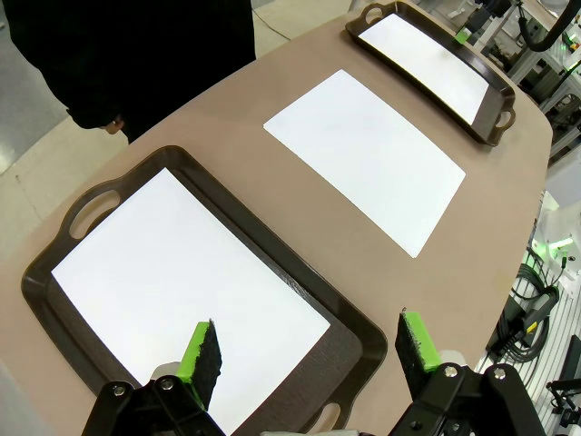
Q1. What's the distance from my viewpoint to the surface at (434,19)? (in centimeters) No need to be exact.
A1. 73

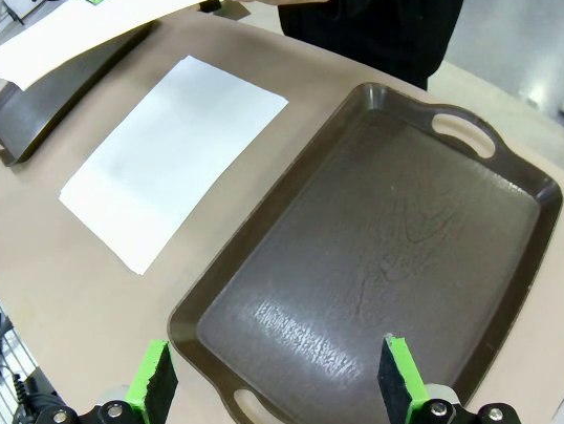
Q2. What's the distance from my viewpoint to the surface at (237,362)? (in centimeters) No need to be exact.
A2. 36

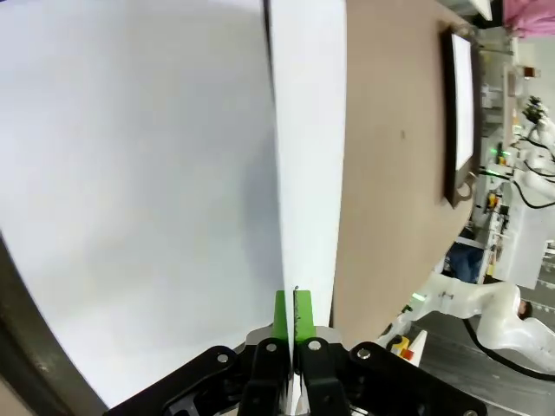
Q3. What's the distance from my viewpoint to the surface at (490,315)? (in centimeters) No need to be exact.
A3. 70

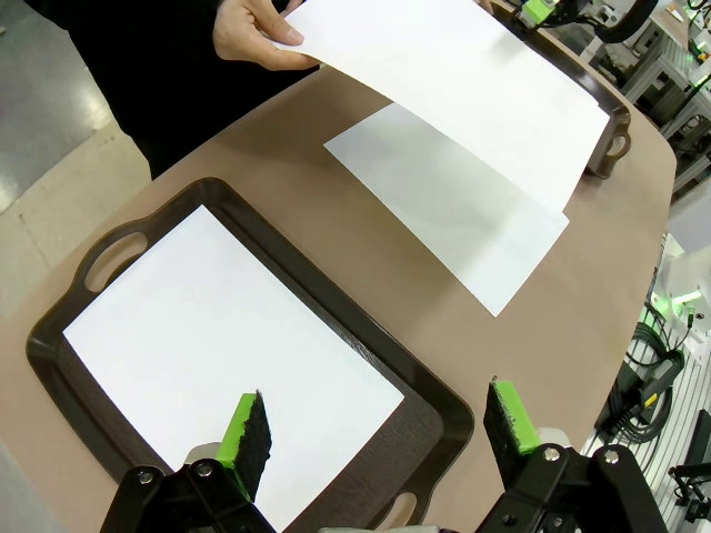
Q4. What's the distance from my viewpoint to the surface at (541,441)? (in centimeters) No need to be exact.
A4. 10

